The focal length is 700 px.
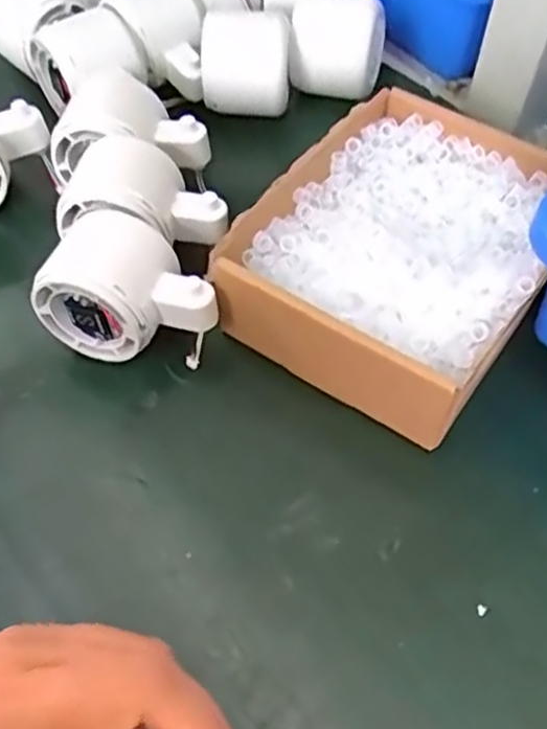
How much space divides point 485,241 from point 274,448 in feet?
0.509

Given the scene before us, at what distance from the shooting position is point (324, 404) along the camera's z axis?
1.155 feet

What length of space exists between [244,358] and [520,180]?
175mm

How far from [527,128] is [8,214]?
0.322 m

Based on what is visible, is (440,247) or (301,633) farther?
(440,247)

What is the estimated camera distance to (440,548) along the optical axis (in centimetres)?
30.4

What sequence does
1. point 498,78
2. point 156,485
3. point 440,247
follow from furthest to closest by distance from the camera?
1. point 498,78
2. point 440,247
3. point 156,485

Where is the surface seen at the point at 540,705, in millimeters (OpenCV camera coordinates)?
(105, 134, 263)

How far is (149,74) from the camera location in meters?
0.468

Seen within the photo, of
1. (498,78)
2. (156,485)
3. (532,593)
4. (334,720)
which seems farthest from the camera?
(498,78)

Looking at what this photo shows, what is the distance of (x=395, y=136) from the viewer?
0.403 m

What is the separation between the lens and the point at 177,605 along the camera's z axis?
28.7 cm

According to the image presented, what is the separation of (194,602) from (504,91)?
34.3 cm

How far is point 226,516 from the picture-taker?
1.020 ft

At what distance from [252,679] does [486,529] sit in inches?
4.83

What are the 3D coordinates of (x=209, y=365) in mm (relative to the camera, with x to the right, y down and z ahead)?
(-33, 1, 369)

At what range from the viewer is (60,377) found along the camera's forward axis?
0.355 meters

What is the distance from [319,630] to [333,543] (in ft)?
0.128

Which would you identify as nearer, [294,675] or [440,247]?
[294,675]

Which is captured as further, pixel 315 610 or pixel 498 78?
pixel 498 78

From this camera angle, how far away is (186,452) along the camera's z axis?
33.3cm

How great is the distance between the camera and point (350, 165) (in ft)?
1.283

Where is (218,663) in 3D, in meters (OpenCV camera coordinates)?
(-0.022, 0.120, 0.274)
